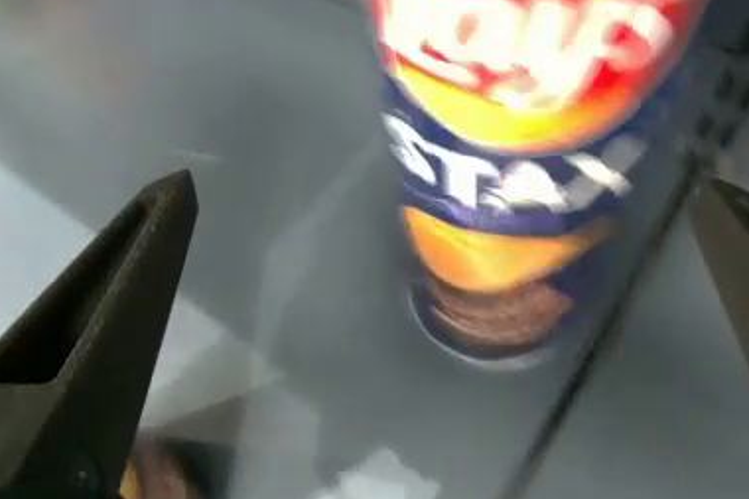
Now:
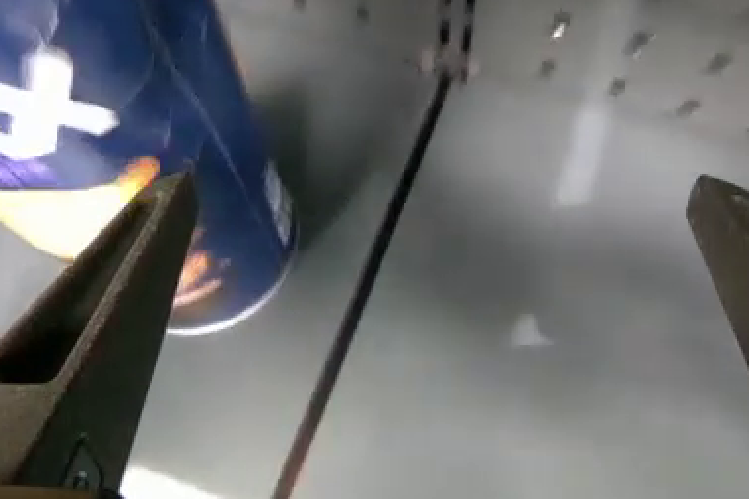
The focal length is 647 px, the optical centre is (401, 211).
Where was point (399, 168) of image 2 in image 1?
[636, 239]
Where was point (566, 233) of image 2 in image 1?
out of view
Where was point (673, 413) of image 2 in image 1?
out of view
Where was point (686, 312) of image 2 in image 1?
out of view
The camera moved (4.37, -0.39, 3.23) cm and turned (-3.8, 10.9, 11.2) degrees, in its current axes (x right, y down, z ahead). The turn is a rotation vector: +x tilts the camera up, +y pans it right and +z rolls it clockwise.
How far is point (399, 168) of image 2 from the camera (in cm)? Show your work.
Same point in image 1: (636, 239)
Lens distortion: small
With the camera's turn undone = (636, 239) rotated by (3.8, -10.9, -11.2) degrees = (502, 164)
Parallax in x = 502 - 399 = 103 px
Pixels from centre = 502 - 401 = 101 px
Depth = (focal length × move right - pixels from centre × move ahead) / parallax = (647 × 4.37 - 101 × 3.23) / 103 = (2827.39 - 326.23) / 103 = 2501.16 / 103 = 24.3 cm
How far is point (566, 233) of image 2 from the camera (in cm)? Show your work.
Same point in image 1: out of view, so can't triangulate
Depth ≈ 22.3 cm
